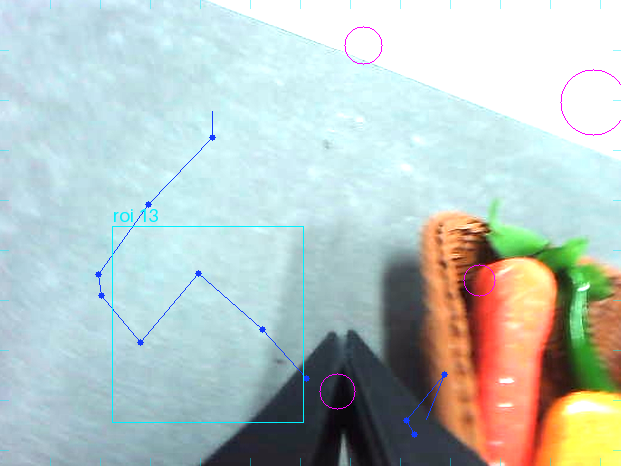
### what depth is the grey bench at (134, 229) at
31 cm

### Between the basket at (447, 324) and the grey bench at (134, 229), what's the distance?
18 cm

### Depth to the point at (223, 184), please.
38 cm

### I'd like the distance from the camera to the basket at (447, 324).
23 cm

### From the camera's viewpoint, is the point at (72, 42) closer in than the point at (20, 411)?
no

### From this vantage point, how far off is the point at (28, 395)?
22 cm

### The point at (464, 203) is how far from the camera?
48 cm

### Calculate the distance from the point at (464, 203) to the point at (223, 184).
22 cm

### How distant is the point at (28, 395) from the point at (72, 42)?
34 cm

